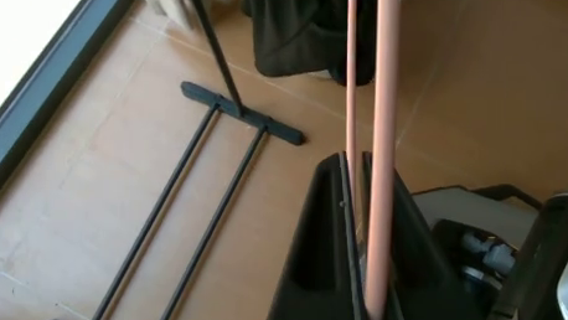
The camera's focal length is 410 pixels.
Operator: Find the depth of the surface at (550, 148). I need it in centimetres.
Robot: About 113.0 centimetres from the camera.
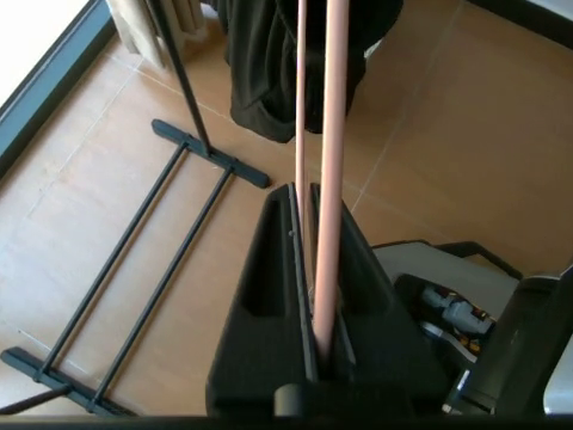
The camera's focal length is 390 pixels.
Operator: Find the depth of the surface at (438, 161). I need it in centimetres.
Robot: About 120.1 centimetres from the camera.
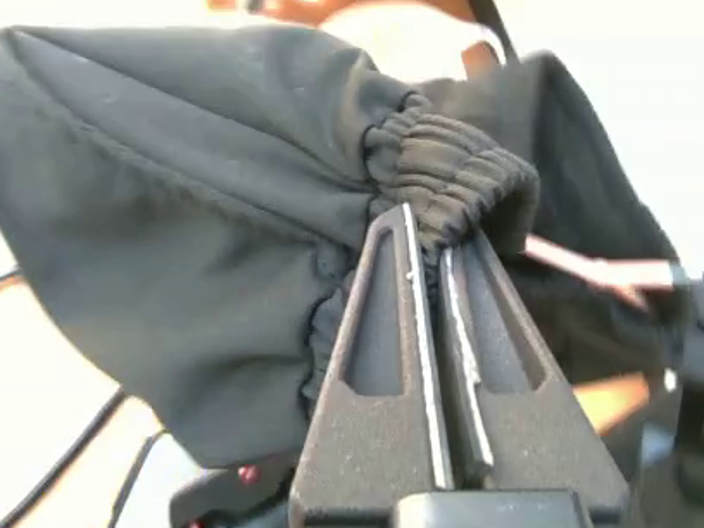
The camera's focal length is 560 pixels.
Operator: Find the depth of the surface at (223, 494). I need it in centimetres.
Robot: About 102.5 centimetres from the camera.
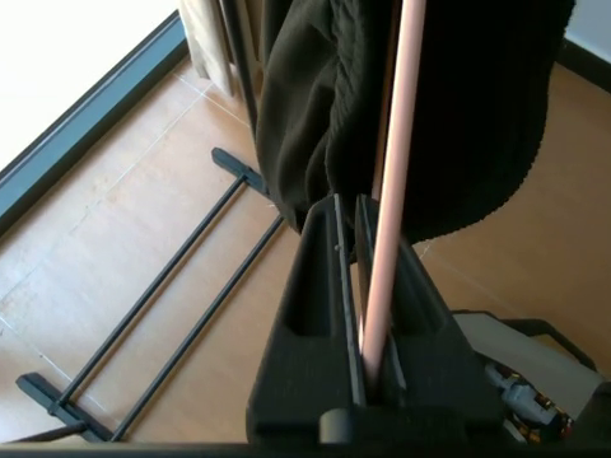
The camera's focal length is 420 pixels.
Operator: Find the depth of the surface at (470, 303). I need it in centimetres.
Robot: About 109.8 centimetres from the camera.
